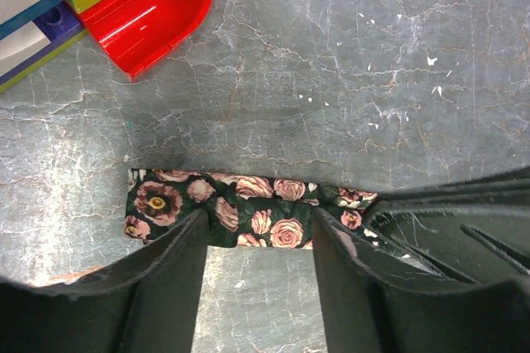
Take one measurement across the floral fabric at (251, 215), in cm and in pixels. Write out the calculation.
Real span ≈ 4.3 cm
Edge pixels: (249, 246), (254, 176)
Span in the image = √((254 - 249)² + (246 - 176)²) = 70 px
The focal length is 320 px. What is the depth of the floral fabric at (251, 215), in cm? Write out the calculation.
Depth = focal length × real span / span in the image = 320 × 4.3 / 70 = 19.7 cm
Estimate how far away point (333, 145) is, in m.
0.226
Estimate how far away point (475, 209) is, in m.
0.113
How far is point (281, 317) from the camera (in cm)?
22.4
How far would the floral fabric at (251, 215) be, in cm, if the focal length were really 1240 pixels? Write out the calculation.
Depth = focal length × real span / span in the image = 1240 × 4.3 / 70 = 76.2 cm
